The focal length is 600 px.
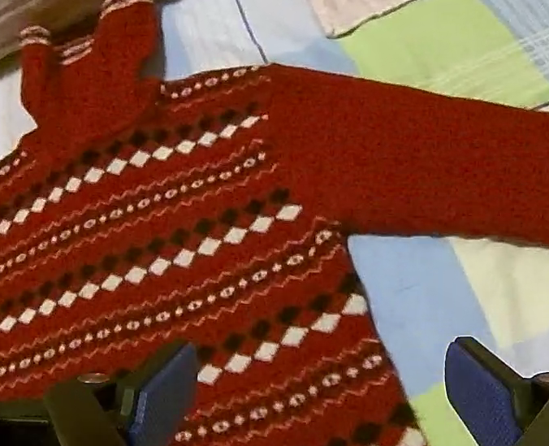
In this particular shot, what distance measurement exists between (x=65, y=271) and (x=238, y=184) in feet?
0.549

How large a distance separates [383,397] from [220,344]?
12.6 cm

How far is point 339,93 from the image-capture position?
0.508 m

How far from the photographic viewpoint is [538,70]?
1.561 ft

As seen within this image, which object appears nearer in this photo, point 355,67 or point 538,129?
point 538,129

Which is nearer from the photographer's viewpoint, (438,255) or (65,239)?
(438,255)

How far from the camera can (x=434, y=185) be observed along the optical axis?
444mm

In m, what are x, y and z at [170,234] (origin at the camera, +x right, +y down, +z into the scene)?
(-0.084, 0.009, 0.493)

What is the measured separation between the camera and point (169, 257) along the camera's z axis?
0.482m

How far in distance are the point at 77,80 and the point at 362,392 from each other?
1.385ft

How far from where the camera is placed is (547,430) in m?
0.076

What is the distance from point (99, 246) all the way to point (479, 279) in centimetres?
30.7

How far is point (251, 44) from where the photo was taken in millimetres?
577

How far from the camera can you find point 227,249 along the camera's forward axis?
1.541 ft

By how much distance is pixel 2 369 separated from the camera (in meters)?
0.472

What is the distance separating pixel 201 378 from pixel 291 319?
7.7 centimetres

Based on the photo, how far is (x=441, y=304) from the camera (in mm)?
401

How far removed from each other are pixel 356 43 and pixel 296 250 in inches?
8.51

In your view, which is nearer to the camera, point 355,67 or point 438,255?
point 438,255

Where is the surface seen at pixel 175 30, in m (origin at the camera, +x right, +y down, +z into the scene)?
(-0.105, -0.200, 0.612)

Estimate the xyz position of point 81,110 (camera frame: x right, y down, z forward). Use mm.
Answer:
(-189, -108, 568)
